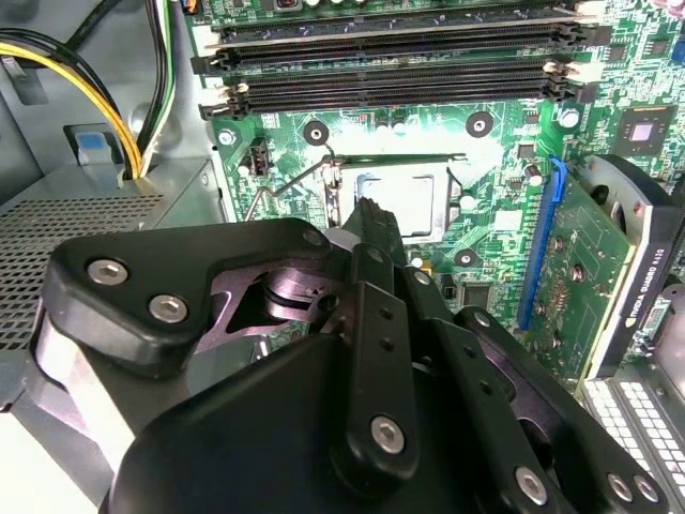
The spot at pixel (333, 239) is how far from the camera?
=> 134 millimeters.
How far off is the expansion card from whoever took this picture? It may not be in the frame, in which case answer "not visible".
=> 173 millimeters.
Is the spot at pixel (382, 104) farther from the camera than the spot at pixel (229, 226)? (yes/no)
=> Yes.
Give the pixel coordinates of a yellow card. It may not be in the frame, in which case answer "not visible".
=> not visible
